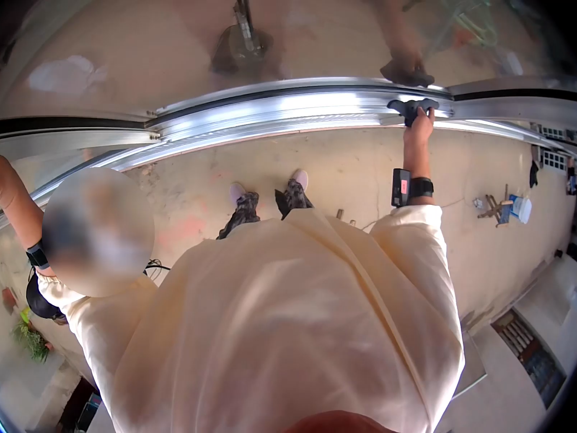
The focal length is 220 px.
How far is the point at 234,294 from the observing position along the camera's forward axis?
0.226 meters

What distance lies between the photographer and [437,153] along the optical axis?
126.9cm

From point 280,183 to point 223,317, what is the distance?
1170 mm

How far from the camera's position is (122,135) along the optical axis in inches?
14.75

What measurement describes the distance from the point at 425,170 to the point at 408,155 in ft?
0.163

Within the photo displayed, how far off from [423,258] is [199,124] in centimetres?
61.7

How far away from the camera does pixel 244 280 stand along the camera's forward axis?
0.790ft

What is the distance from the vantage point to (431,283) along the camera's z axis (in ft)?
0.781

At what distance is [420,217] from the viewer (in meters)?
0.338

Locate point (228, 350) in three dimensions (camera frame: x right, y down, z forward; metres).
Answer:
(-0.053, 0.122, 0.171)

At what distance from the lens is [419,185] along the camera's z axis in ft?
1.205

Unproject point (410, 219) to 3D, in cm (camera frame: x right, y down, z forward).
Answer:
(21.4, 0.5, 34.9)

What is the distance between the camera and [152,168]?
1.208 m

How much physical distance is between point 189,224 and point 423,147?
140.6cm

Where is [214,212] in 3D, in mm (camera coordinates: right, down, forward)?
(-477, -27, 1385)

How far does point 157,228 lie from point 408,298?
1.582m

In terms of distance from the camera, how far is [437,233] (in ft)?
1.126
